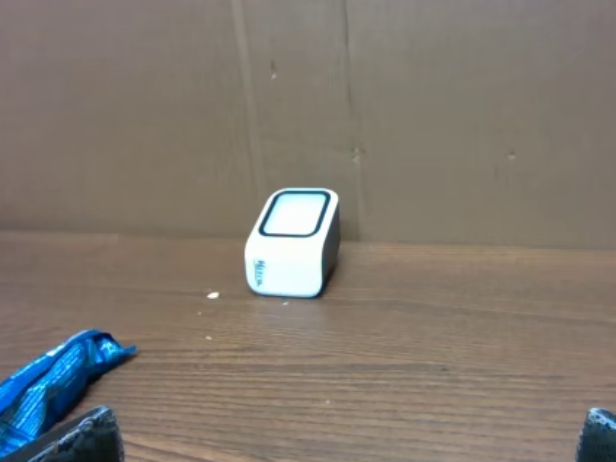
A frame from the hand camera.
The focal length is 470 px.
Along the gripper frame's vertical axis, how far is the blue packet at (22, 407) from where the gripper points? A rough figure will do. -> Down 169mm
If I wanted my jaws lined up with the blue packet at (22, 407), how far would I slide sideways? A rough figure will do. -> Left 238mm
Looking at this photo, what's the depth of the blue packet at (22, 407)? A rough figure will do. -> 342mm
